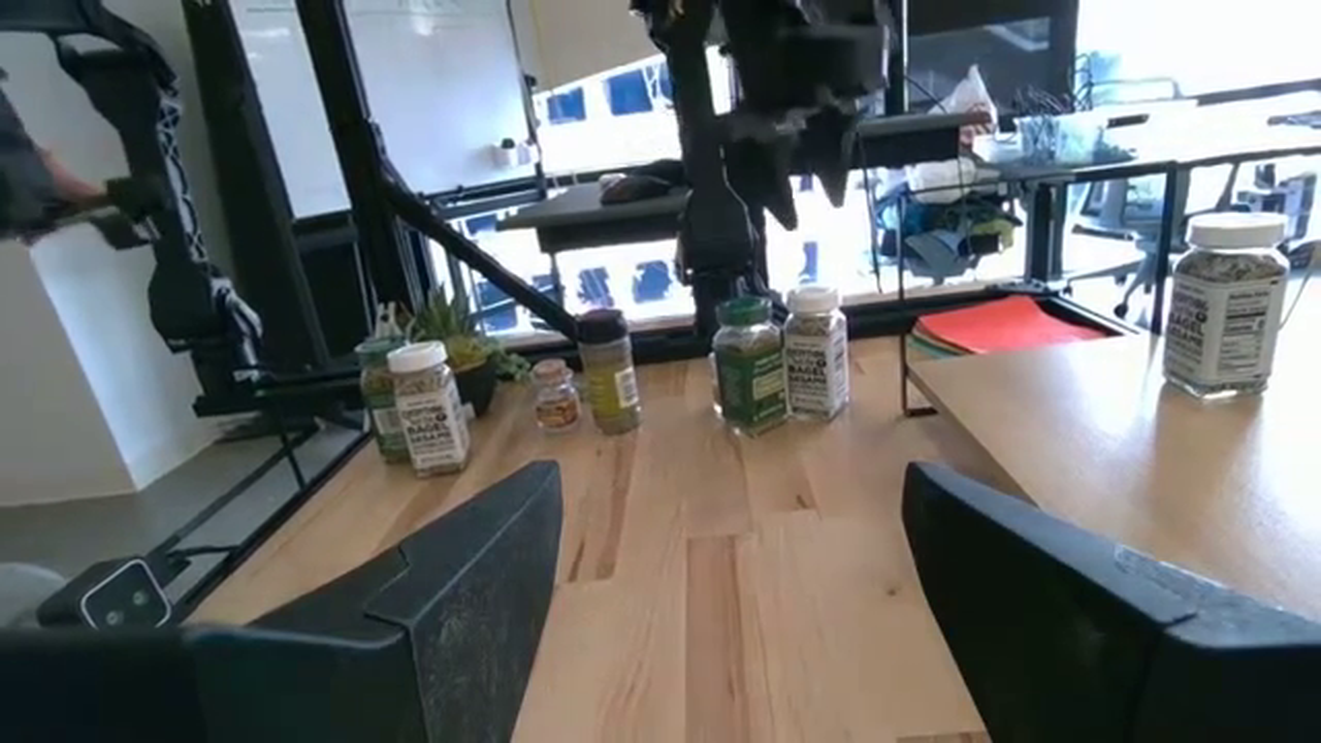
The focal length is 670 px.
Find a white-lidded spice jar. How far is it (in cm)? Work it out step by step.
Pixel: (428, 405)
Edge pixels: (412, 346), (447, 471)
Span in the image = sqrt((447 - 412)**2 + (471 - 346)**2) = 130 px
Actual span ~ 11.0 cm
Depth = focal length * actual span / span in the image = 670 * 11.0 / 130 = 56.7 cm
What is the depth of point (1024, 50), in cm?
218.4
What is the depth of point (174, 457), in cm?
269.8
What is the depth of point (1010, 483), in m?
0.366
